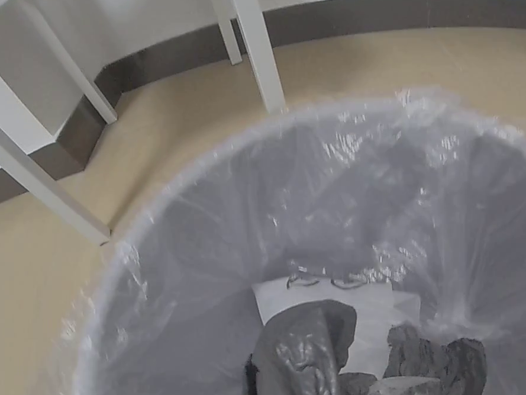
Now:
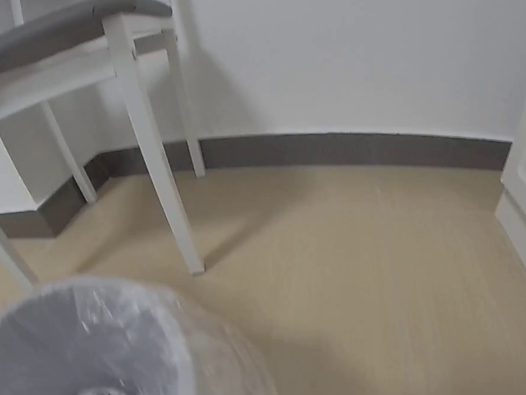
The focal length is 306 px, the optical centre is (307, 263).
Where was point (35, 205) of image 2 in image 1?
[51, 137]
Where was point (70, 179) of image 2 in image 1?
[82, 99]
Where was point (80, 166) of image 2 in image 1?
[91, 82]
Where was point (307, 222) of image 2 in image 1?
[391, 87]
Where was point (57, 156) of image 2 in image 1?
[61, 73]
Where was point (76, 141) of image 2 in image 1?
[78, 52]
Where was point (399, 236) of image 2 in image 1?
[491, 94]
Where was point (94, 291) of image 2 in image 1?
[340, 124]
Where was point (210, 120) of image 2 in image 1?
out of view
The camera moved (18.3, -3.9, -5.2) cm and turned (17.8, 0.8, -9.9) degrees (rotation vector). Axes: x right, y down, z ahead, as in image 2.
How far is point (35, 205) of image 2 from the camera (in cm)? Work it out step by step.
Match in image 1: (51, 137)
Lens distortion: too large to triangulate
Depth ≈ 58.5 cm
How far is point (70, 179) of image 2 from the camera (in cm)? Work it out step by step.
Match in image 1: (82, 99)
Lens distortion: too large to triangulate
Depth ≈ 68.0 cm
